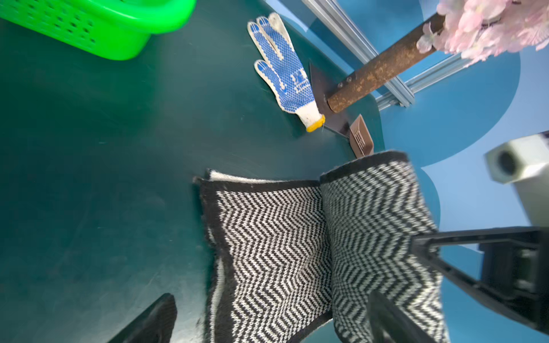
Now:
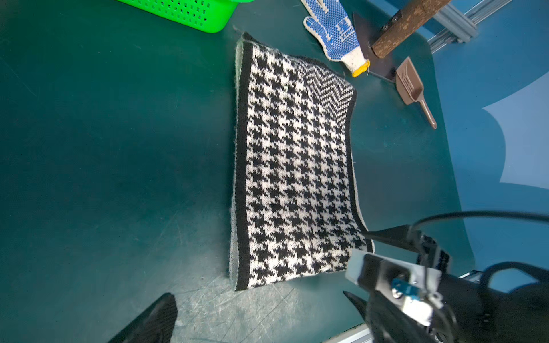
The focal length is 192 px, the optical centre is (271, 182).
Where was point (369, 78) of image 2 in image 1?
[324, 133]
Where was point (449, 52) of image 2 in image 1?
[393, 113]
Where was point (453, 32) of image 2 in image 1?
[396, 96]
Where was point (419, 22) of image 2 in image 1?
[371, 87]
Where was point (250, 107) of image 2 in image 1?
moved
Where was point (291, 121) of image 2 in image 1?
moved
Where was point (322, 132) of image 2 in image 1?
moved
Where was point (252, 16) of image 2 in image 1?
[186, 47]
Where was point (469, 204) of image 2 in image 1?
hidden
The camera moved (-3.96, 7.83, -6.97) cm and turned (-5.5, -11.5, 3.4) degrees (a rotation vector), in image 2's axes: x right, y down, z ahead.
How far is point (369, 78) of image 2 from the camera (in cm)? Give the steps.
Match in image 1: (324, 133)
Lens distortion: small, but non-square pixels can throw off triangulation
Depth ≈ 45.4 cm
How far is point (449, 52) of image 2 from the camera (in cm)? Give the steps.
Match in image 1: (393, 113)
Lens distortion: small, but non-square pixels can throw off triangulation
Depth ≈ 62.1 cm
